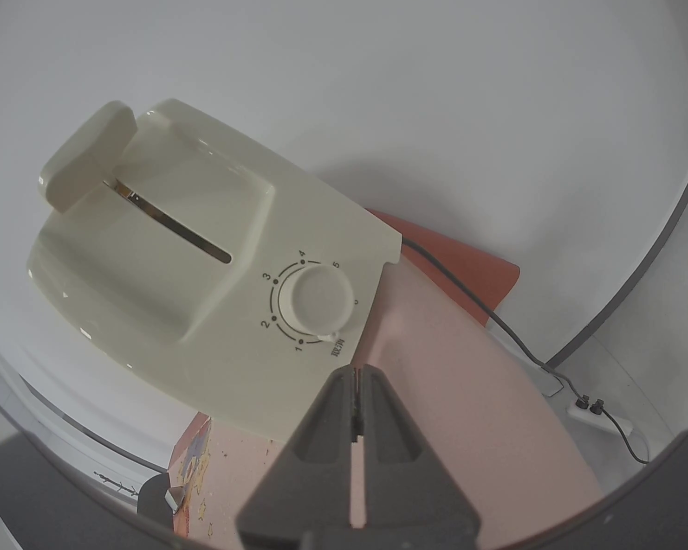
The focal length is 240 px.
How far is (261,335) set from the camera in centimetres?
8.9

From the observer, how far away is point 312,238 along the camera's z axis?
0.101 meters

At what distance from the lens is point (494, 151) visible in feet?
0.753

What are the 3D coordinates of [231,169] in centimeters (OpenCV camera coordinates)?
(-5.1, -4.6, 9.6)

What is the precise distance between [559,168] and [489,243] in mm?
149

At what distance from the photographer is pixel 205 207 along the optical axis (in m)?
0.090

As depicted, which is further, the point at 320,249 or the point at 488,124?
the point at 488,124

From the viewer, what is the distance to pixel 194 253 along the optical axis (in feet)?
0.278

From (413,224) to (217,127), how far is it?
23.1cm

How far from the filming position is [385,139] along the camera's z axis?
0.228 meters

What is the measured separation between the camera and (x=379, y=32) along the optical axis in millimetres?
162

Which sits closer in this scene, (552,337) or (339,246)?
(339,246)

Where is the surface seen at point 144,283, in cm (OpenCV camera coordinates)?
(-7.4, 0.5, 7.6)

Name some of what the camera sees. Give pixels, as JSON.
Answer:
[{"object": "toaster", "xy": [157, 278]}, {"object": "lever", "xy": [86, 154]}]

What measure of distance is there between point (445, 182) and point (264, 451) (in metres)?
0.310

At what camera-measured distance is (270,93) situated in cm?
19.7

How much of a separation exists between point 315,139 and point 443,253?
19.8 cm

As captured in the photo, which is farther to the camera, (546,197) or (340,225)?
(546,197)
